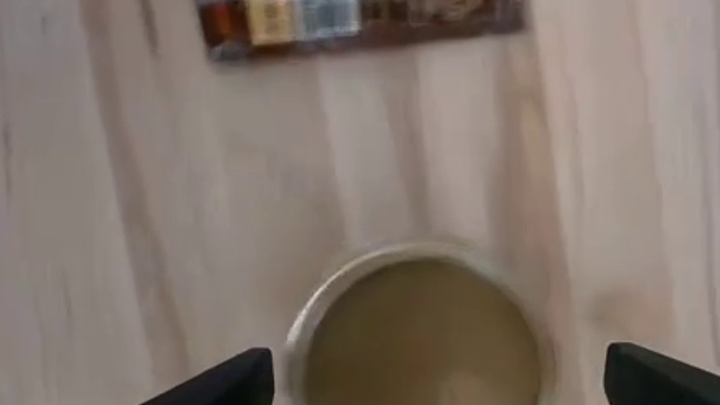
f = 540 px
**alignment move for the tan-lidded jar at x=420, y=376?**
Left: 0.2 cm / down: 0.4 cm.

